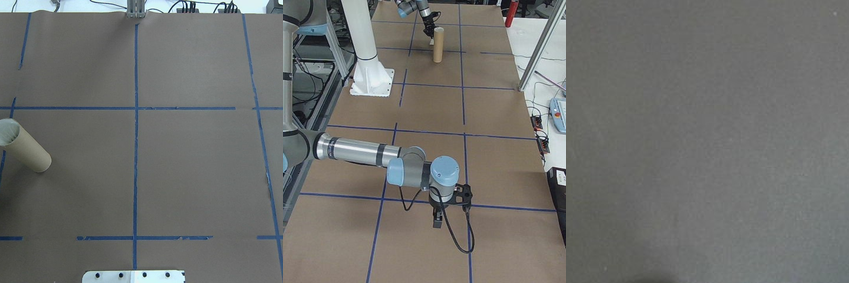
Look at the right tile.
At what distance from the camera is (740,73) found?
0.221 meters

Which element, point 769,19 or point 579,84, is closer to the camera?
point 579,84

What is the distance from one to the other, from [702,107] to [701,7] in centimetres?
3.9

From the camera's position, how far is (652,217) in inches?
7.79

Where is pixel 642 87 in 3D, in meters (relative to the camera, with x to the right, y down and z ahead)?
(-0.024, -0.020, 0.195)

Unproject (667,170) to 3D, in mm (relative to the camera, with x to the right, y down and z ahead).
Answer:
(-16, 11, 201)

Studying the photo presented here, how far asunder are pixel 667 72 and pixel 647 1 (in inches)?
1.05

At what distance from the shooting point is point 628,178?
0.628 feet

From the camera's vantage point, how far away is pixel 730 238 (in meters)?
0.220

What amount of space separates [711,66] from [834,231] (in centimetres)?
10.3

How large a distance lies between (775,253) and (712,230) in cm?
3.7

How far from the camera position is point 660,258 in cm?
20.1

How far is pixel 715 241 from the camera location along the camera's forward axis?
8.50 inches

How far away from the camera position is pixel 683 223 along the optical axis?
20.6cm

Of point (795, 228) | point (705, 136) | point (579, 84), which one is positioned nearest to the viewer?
point (579, 84)

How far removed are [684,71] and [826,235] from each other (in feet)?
0.352

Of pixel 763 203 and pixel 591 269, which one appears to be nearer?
pixel 591 269

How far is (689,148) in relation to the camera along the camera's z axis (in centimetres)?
20.7

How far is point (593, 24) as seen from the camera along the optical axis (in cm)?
18.2

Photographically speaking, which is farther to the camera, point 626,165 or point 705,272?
point 705,272

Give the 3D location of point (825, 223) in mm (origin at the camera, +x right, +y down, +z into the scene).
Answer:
(54, 39, 253)

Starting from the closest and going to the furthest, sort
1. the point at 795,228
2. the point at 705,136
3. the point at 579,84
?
the point at 579,84
the point at 705,136
the point at 795,228

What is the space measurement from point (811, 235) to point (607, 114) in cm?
11.6
